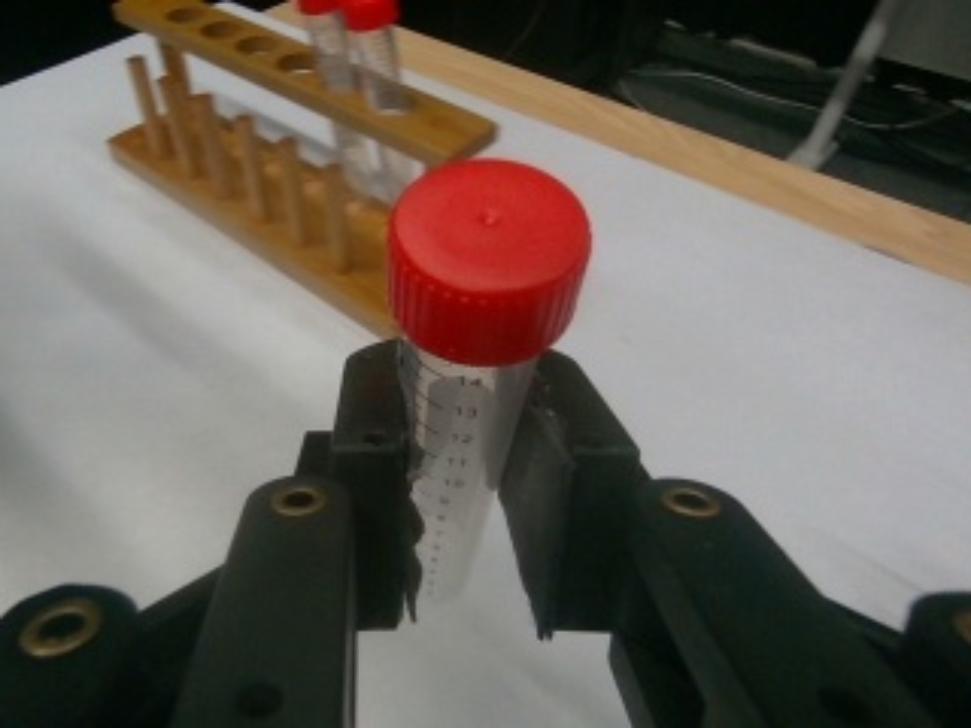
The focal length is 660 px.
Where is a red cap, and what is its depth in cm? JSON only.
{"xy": [487, 229], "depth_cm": 6.2}
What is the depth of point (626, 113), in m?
0.49
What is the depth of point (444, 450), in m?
0.08
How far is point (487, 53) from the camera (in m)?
1.51
